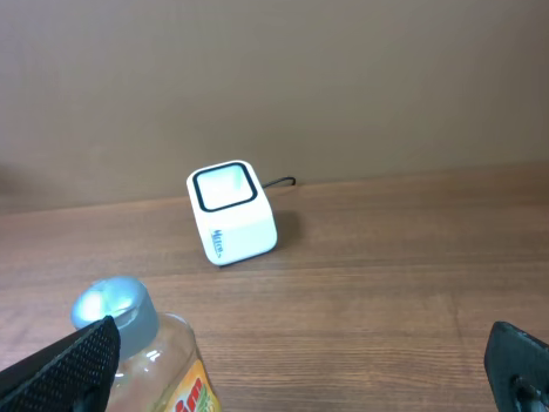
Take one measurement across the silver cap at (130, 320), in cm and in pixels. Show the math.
Real size ≈ 3.5 cm
Edges: (88, 290), (153, 337)
Size in the image = √((153 - 88)² + (337 - 290)²) = 80 px
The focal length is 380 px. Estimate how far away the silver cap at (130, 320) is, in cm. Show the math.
Depth = focal length × real size / size in the image = 380 × 3.5 / 80 = 16.6 cm
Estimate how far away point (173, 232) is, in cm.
55.7
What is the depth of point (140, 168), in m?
0.658
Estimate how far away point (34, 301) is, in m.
0.455
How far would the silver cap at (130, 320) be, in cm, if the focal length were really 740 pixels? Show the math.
Depth = focal length × real size / size in the image = 740 × 3.5 / 80 = 32.4 cm
